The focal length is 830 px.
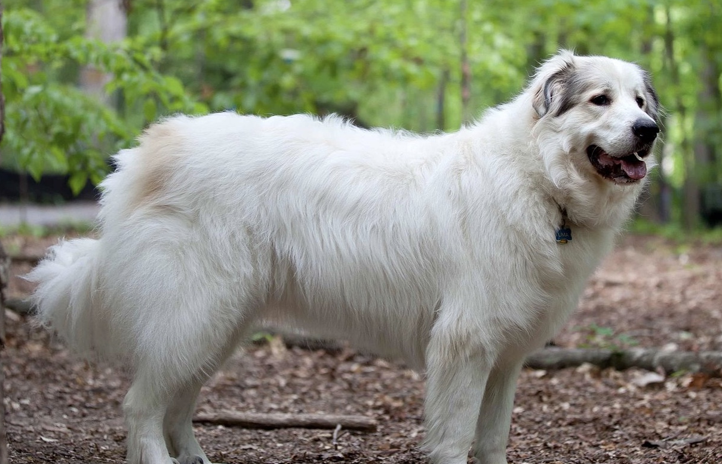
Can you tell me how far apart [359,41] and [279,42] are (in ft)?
3.16

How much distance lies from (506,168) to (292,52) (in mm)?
5634

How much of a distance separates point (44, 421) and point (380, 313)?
2170 mm

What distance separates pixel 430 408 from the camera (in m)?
3.48

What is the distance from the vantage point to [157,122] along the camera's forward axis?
4.12m

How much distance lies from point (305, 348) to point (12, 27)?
319 cm

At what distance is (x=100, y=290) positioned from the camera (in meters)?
3.78

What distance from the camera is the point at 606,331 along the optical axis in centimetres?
702

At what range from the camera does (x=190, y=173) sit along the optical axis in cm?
368

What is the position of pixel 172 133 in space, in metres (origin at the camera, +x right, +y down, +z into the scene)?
(-0.87, -0.45, 3.83)

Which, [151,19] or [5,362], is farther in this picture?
[151,19]

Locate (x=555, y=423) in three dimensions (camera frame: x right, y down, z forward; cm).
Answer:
(114, 113, 489)

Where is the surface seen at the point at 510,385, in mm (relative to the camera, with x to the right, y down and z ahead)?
(672, 690, 3736)

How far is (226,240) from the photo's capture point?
3633 millimetres

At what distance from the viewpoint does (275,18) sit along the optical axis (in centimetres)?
974

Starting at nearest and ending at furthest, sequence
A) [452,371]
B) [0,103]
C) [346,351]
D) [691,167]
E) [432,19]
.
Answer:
[0,103], [452,371], [346,351], [432,19], [691,167]

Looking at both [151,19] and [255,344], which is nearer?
[255,344]

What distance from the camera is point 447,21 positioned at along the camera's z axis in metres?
11.9

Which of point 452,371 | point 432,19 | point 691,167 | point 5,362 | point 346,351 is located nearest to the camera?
point 452,371

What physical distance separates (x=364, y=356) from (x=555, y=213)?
3.24m

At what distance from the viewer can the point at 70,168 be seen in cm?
568

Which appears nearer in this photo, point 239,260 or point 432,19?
point 239,260

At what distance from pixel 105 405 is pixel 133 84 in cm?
205
